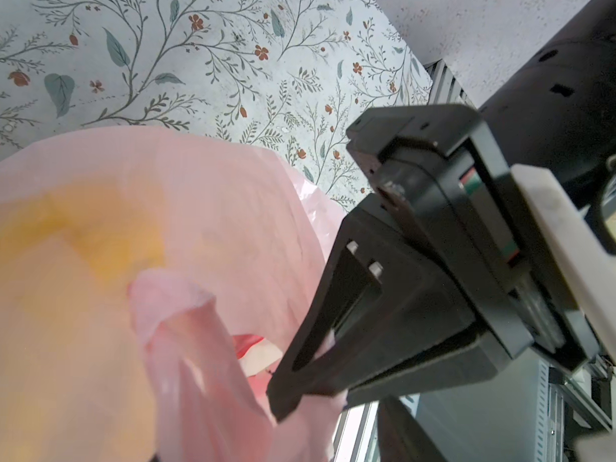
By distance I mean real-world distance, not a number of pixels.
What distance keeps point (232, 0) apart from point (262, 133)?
0.14m

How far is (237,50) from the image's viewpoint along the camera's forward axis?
1.148ft

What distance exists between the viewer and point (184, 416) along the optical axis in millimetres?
77

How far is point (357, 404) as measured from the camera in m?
0.12

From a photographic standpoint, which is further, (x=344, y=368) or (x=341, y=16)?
(x=341, y=16)

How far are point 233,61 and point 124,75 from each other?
0.356ft

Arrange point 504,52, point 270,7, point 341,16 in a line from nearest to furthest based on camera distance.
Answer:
point 270,7 → point 341,16 → point 504,52

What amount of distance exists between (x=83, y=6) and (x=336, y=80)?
0.27m

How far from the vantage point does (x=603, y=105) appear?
11.4 centimetres

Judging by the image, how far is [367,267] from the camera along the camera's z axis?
4.93 inches

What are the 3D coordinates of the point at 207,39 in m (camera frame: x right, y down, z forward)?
(-0.100, -0.180, 0.332)

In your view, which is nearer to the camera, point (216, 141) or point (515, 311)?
point (515, 311)

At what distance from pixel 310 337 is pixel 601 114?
128 mm

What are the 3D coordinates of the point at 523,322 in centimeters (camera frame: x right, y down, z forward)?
(6.4, 2.5, 10.0)

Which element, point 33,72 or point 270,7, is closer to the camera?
point 33,72

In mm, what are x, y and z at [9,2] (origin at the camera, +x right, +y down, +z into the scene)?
(-219, -158, 241)

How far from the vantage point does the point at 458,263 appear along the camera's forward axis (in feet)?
0.30

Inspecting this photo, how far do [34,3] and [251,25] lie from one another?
192mm

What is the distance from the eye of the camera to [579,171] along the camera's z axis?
0.359 feet

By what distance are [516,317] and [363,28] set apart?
48.4 cm

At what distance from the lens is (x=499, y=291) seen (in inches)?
3.69

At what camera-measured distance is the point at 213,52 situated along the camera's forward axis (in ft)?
1.09

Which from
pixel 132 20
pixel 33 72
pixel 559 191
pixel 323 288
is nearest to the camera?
pixel 559 191
